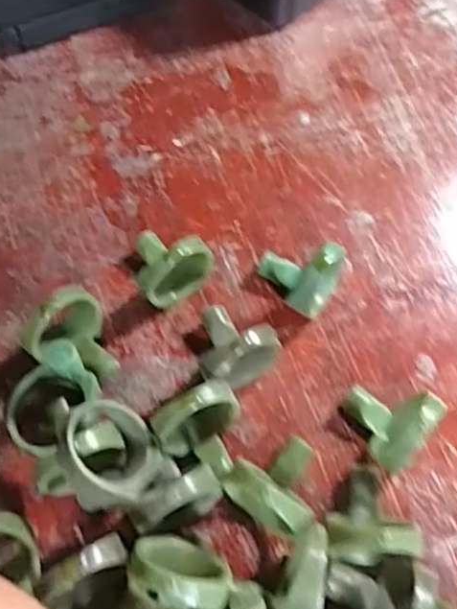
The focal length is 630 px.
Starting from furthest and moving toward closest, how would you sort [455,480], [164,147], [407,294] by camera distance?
1. [164,147]
2. [407,294]
3. [455,480]

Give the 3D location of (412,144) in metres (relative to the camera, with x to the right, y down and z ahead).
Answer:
(0.068, -0.059, 0.229)

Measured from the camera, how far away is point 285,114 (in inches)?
9.21

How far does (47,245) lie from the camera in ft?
0.699

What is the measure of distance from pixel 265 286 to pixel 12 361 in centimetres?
8.2

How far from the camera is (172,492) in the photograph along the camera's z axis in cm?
15.9

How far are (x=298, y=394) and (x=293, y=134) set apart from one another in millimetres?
97

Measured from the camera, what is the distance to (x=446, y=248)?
21.5 centimetres

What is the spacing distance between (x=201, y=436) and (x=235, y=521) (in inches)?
0.96

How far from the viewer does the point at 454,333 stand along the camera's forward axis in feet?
0.664

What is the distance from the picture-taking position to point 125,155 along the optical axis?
22.7cm

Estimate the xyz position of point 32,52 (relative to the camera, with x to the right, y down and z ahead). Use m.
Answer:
(-0.078, -0.100, 0.245)

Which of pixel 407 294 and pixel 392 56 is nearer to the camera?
pixel 407 294

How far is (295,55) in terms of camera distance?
0.244 meters

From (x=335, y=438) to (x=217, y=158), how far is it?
0.348 feet

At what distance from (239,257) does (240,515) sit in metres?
0.080

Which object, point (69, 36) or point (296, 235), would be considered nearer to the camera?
point (296, 235)

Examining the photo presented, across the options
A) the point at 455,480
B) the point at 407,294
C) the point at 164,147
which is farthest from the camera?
the point at 164,147

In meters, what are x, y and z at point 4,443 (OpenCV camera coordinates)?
(-0.064, 0.039, 0.187)

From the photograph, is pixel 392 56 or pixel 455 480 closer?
pixel 455 480

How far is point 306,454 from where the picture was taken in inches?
7.14

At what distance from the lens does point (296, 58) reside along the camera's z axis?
244 millimetres

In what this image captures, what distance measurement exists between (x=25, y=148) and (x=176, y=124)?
56mm
